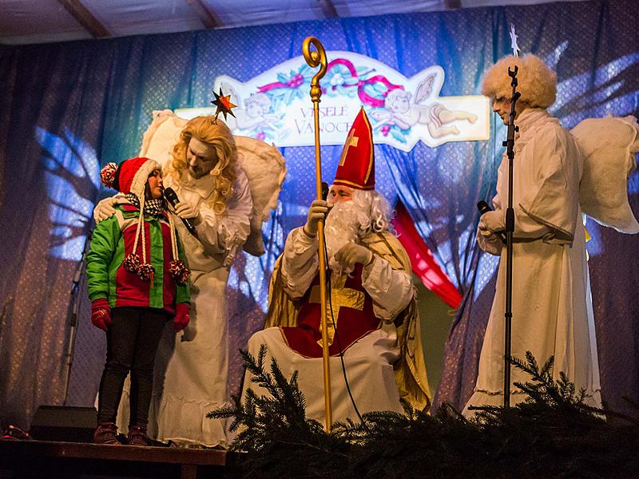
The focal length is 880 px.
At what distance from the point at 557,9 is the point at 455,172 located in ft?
4.45

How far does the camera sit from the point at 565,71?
5977 millimetres

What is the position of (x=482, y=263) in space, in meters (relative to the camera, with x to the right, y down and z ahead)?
(1.08, 0.16, 5.83)

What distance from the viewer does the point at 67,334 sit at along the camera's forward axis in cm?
634

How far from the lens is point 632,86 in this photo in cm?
581

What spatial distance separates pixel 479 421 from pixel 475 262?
13.5 feet

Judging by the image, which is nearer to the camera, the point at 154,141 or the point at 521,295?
the point at 521,295

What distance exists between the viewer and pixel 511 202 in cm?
344

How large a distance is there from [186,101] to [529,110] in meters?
3.44

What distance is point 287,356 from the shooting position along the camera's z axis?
153 inches

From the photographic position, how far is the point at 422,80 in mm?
6239

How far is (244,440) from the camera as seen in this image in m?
1.89

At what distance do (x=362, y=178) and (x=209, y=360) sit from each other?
1169 mm

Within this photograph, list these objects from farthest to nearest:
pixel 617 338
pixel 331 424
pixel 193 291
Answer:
pixel 617 338, pixel 193 291, pixel 331 424

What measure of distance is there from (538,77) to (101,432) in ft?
7.90

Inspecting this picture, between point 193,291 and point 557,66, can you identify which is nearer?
point 193,291

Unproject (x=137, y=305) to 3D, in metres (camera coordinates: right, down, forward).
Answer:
(-0.75, 0.27, 3.67)

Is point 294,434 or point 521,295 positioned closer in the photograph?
point 294,434

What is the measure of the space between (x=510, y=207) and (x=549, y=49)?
293 cm

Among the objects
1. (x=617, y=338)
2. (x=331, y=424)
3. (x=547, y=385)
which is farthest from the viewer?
(x=617, y=338)

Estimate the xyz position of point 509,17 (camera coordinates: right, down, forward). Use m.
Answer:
(1.34, -1.56, 6.18)

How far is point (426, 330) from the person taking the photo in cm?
740

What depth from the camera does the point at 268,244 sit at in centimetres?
624
